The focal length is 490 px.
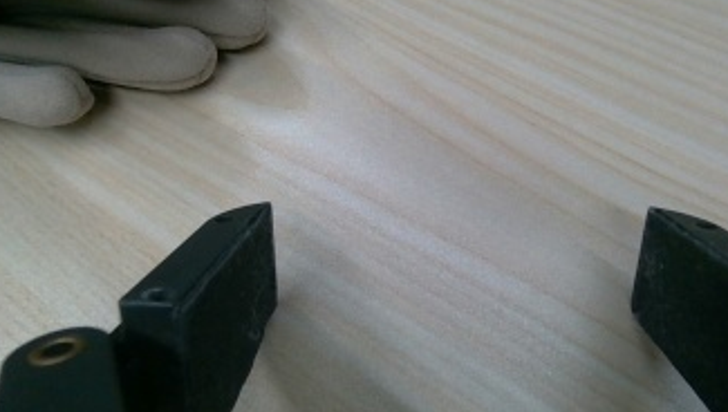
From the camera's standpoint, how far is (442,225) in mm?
116

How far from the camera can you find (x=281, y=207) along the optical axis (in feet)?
0.40

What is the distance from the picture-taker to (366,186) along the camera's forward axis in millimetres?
122

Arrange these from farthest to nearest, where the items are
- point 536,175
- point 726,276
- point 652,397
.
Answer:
point 536,175 → point 652,397 → point 726,276

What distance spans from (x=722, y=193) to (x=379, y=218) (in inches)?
3.36

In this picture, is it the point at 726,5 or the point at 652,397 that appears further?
the point at 726,5

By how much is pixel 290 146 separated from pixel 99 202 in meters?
0.05

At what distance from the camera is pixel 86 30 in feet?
0.44

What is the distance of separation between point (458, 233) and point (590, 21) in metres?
0.08

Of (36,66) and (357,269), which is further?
(36,66)

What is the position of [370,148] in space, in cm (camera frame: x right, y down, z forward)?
(0.2, -1.5, 12.7)

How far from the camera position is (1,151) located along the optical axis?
0.440 feet

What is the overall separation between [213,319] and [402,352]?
47mm

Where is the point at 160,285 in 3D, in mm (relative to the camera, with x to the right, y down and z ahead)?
(-26, 10, 65)

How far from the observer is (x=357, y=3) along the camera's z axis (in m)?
0.15

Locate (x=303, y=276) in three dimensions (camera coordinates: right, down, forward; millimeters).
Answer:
(-13, 16, 113)

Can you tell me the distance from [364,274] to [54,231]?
75mm

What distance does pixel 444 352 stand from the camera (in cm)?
10.2

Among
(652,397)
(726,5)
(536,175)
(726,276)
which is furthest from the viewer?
(726,5)

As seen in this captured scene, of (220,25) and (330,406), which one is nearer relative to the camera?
(330,406)

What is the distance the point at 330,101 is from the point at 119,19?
6.2 centimetres

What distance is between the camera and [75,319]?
11.2 cm

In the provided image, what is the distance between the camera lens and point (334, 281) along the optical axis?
0.11 metres
